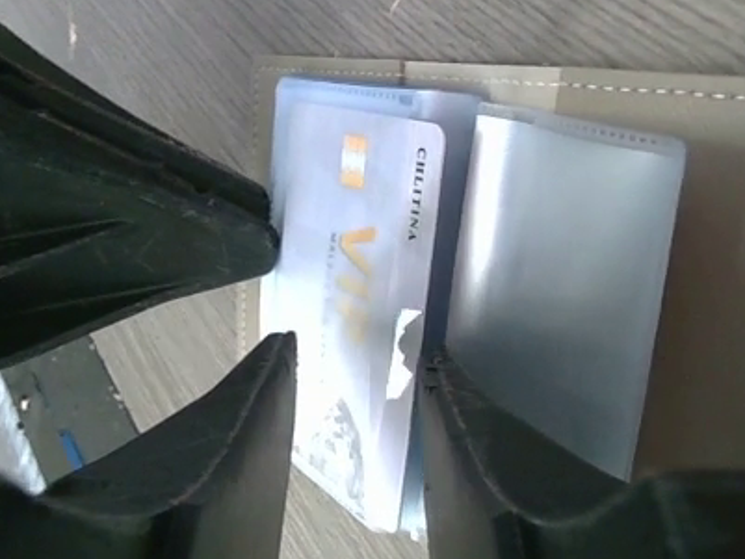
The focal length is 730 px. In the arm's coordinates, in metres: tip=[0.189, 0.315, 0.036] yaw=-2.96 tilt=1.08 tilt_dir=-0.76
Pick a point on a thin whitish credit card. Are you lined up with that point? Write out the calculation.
Thin whitish credit card: pixel (350, 285)
Spot straight below the gripper: (377, 350)
Gap right in the picture ~ -0.009 m
Gap up in the picture ~ 0.013 m
Picture right, in the arm's axes = (cos(yaw), sin(yaw)) = (cos(-2.96), sin(-2.96)) = (-0.984, -0.181)
Picture up, in the arm's axes = (-sin(yaw), cos(yaw)) = (0.181, -0.984)
Move = gap right * picture right + gap up * picture up = -0.009 * (-0.984, -0.181) + 0.013 * (0.181, -0.984) = (0.011, -0.011) m
Goal = tip + move = (0.189, 0.315) + (0.011, -0.011) = (0.200, 0.304) m
Distance to move = sqrt(0.011**2 + (-0.011)**2) = 0.016 m
Lined up (within 0.02 m)? 0.016 < 0.02, so yes
